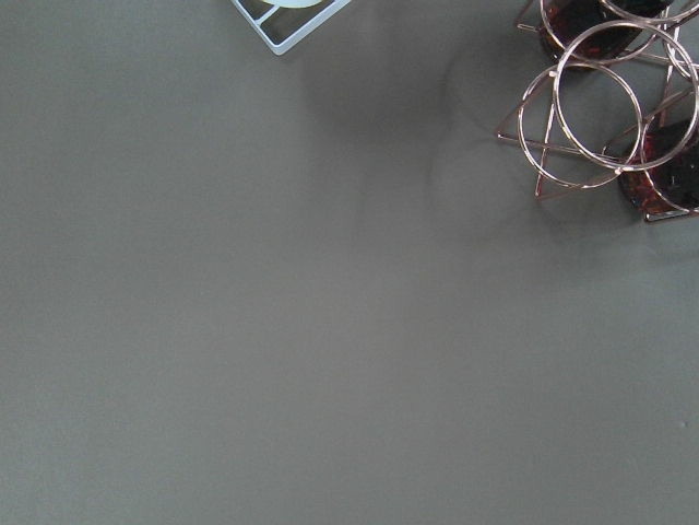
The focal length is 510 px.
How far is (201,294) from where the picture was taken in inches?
15.57

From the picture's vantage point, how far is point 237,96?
40.3 cm

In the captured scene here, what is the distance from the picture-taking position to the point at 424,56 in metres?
0.409

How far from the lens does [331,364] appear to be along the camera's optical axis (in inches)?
15.58

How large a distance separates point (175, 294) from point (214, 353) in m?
0.055

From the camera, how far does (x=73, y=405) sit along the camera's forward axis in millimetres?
389

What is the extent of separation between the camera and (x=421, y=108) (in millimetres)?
407

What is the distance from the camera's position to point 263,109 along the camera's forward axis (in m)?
0.403

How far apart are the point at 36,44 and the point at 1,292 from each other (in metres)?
0.198

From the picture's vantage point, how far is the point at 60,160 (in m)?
0.398

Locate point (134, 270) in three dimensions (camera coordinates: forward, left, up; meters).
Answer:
(0.395, 0.167, -0.004)

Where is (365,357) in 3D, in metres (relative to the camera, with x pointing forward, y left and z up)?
(0.397, -0.012, -0.071)

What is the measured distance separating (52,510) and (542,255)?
16.79 inches

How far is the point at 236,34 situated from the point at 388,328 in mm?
263

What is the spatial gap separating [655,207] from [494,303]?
0.142m

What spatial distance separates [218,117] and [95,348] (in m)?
0.203

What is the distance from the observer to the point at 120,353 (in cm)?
39.2

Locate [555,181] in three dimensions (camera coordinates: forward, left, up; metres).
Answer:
(0.403, -0.163, 0.067)
